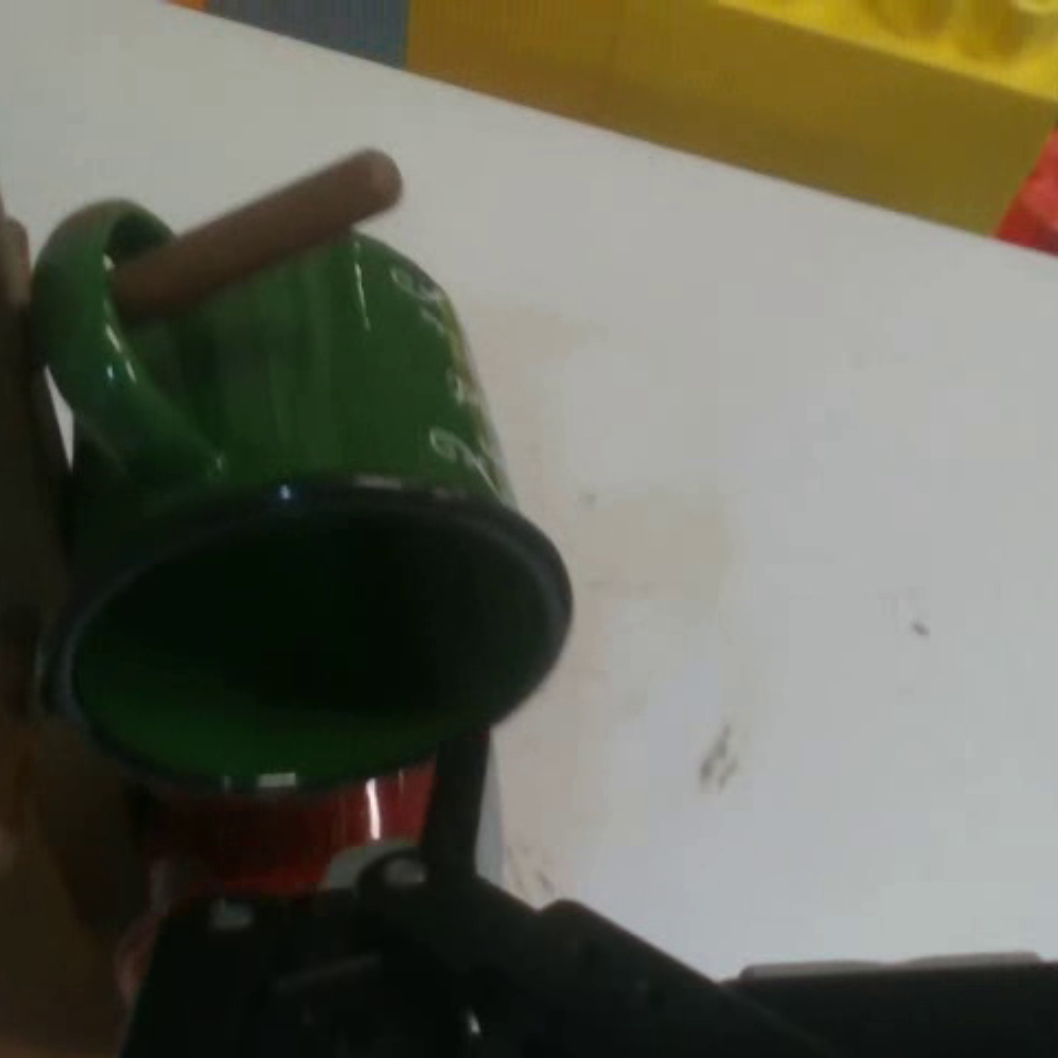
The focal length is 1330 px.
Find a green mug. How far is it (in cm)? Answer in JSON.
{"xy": [318, 594], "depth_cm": 27.3}
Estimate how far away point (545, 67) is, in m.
1.027
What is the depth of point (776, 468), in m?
0.573
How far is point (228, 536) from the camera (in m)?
0.197
